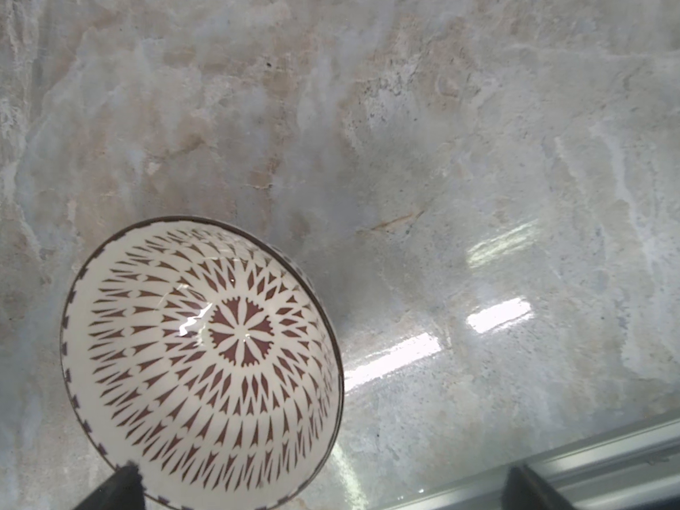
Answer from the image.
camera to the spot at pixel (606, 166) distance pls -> Around 0.166 m
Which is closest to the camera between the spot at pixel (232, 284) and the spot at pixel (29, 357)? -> The spot at pixel (232, 284)
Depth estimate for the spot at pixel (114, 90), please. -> Around 0.188 m
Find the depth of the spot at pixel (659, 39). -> Around 0.157 m
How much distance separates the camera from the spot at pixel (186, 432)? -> Around 0.175 m
